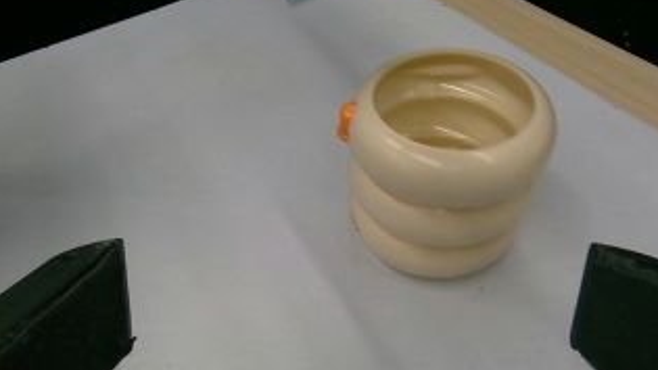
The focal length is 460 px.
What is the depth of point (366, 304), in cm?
26.9
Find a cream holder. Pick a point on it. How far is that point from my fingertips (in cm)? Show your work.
Where the fingertips would meet: at (340, 245), depth ≈ 11.2 cm
Cream holder: at (448, 128), depth ≈ 27.8 cm
Ahead = object depth - fingertip depth = 27.8 - 11.2 = 16.6 cm
Right of the fingertips ≈ 7.9 cm
Down from the fingertips ≈ -6.2 cm
Straight-line distance = √(ahead² + right² + down²) = √(16.6² + 7.9² + (-6.2)²) = 19.4 cm
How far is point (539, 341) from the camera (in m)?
0.245
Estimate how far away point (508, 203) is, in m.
0.223
